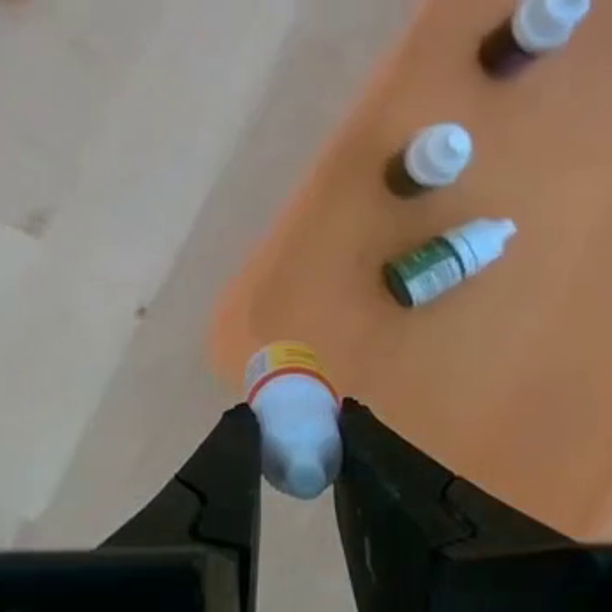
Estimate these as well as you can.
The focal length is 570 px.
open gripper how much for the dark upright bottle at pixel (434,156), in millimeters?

20

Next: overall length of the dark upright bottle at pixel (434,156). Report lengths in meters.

0.034

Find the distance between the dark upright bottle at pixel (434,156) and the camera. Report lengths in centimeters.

19.8

